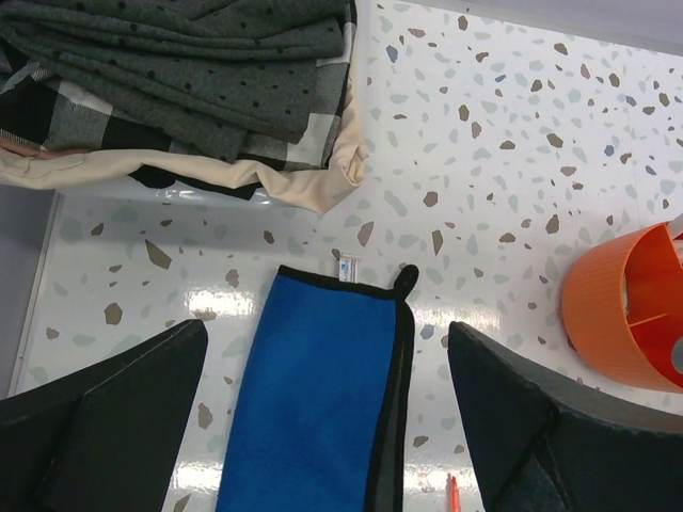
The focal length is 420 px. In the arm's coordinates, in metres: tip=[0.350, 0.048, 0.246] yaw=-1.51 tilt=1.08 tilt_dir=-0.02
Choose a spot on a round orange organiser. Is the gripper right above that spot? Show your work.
Round orange organiser: pixel (626, 341)
Going straight down, the gripper lands at: (296, 346)
Offset right in the picture: about 0.261 m
Offset up in the picture: about 0.002 m
Picture right, in the arm's axes = (cos(yaw), sin(yaw)) = (cos(-1.51), sin(-1.51)) = (0.061, -0.998)
Picture up, in the arm's axes = (-sin(yaw), cos(yaw)) = (0.998, 0.061)
Move = offset right * picture right + offset up * picture up = 0.261 * (0.061, -0.998) + 0.002 * (0.998, 0.061) = (0.018, -0.260) m
New position = tip + move = (0.350, 0.048) + (0.018, -0.260) = (0.368, -0.212) m
Distance to move = sqrt(0.018^2 + (-0.260)^2) = 0.261 m
Lined up (within 0.02 m)? 0.261 >= 0.02, so no
